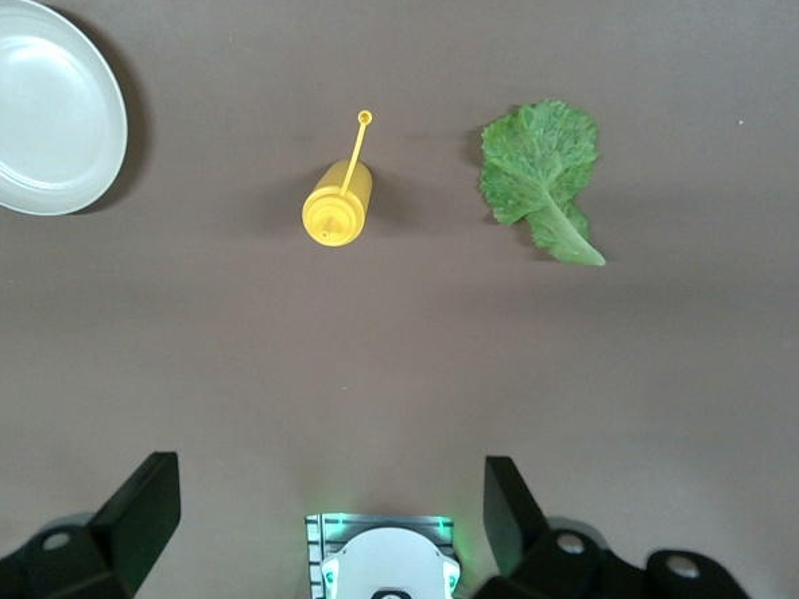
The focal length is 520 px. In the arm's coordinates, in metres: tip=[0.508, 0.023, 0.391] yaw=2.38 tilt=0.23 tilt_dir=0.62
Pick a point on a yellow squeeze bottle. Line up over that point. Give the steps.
Yellow squeeze bottle: at (336, 205)
Where the gripper would land: (373, 206)
Error right in the image ≈ -0.022 m
Error up in the image ≈ 0.033 m
Image right, in the arm's axes = (cos(yaw), sin(yaw)) = (cos(2.38), sin(2.38)) = (-0.724, 0.690)
Image up, in the arm's axes = (-sin(yaw), cos(yaw)) = (-0.690, -0.724)
Move = error right · image right + error up · image up = -0.022 · (-0.724, 0.690) + 0.033 · (-0.690, -0.724) = (-0.007, -0.039) m
Target = tip + move = (0.508, 0.023) + (-0.007, -0.039) = (0.501, -0.016) m
Length of the move = √((-0.007)² + (-0.039)²) = 0.040 m
Lined up already (within 0.02 m)? 0.040 ≥ 0.02, so no
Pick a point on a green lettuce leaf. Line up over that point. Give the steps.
Green lettuce leaf: at (539, 151)
Where the gripper would land: (373, 206)
Error right in the image ≈ 0.158 m
Error up in the image ≈ 0.056 m
Image right, in the arm's axes = (cos(yaw), sin(yaw)) = (cos(2.38), sin(2.38)) = (-0.724, 0.690)
Image up, in the arm's axes = (-sin(yaw), cos(yaw)) = (-0.690, -0.724)
Move = error right · image right + error up · image up = 0.158 · (-0.724, 0.690) + 0.056 · (-0.690, -0.724) = (-0.153, 0.068) m
Target = tip + move = (0.508, 0.023) + (-0.153, 0.068) = (0.355, 0.091) m
Length of the move = √((-0.153)² + 0.068²) = 0.167 m
Lined up already (within 0.02 m)? 0.167 ≥ 0.02, so no
